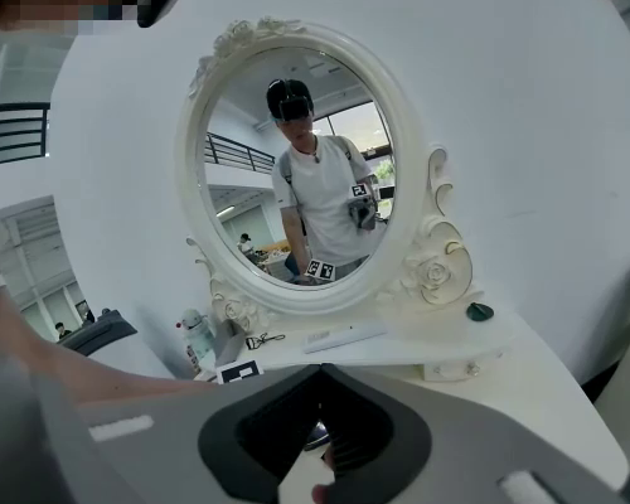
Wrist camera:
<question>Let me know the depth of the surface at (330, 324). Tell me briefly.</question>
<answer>Roughly 42.5 cm from the viewpoint.</answer>
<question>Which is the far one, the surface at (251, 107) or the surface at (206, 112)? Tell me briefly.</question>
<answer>It would be the surface at (251, 107).</answer>
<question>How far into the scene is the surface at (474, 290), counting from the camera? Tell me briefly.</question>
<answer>It's roughly 31.9 cm from the lens.</answer>
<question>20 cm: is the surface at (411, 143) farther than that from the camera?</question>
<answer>Yes.</answer>
